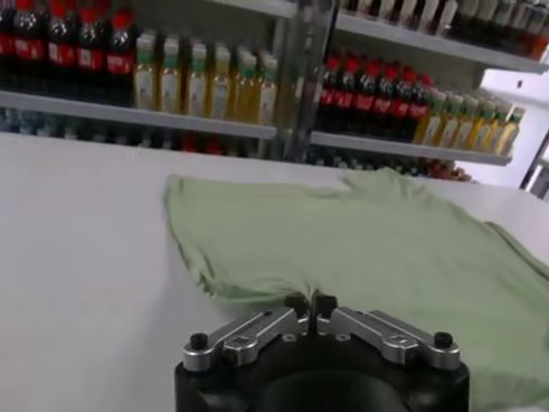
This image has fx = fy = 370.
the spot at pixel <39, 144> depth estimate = 0.603 meters
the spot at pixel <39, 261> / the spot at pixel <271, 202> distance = 0.313 meters
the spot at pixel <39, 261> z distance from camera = 0.380 meters
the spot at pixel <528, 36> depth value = 1.278 meters
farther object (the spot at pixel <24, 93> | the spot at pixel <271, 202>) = the spot at pixel <24, 93>
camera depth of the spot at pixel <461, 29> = 1.227 meters
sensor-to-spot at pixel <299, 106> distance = 1.095 meters
